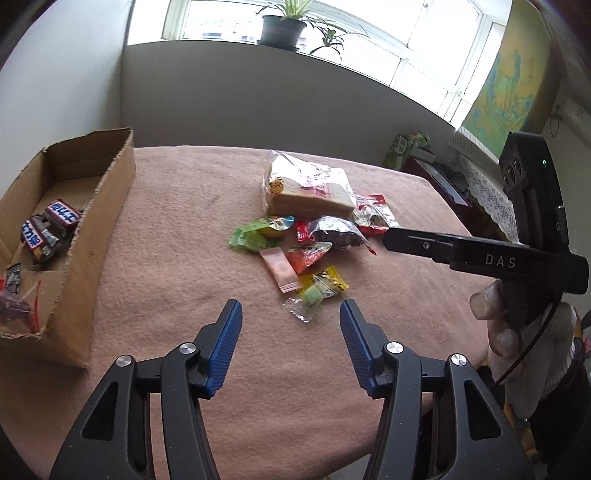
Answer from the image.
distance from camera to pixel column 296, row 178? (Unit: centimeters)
25.2 centimeters
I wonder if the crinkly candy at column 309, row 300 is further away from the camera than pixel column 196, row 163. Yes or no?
no
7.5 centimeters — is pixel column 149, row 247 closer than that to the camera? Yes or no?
no
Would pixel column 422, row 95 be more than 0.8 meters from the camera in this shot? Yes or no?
yes
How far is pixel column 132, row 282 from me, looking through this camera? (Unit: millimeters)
154 millimeters
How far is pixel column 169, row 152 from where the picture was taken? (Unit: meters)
0.290 meters
